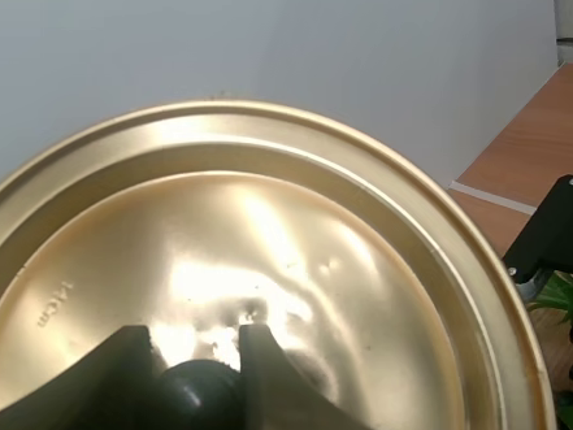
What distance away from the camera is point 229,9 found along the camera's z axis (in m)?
0.40

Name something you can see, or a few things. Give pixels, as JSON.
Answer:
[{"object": "lid", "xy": [218, 231]}]

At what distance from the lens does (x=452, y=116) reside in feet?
2.11

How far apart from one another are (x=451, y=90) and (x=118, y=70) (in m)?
0.42

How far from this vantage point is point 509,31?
2.168 feet

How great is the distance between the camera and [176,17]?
372mm

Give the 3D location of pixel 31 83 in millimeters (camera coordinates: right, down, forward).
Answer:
(-166, -86, 320)

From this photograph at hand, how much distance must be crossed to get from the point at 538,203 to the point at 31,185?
598 mm

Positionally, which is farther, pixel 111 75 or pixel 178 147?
pixel 111 75

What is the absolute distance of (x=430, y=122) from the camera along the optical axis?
24.47 inches

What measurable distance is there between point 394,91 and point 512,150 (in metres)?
0.23

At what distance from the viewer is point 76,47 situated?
33.1 centimetres

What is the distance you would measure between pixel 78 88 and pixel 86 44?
0.03 metres

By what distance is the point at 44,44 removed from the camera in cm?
31.7

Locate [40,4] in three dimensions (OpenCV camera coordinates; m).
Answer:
(-0.154, -0.132, 0.308)

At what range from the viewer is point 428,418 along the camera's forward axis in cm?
13.8

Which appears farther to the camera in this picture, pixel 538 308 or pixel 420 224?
pixel 538 308

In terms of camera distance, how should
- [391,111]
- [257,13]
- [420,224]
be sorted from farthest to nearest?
1. [391,111]
2. [257,13]
3. [420,224]
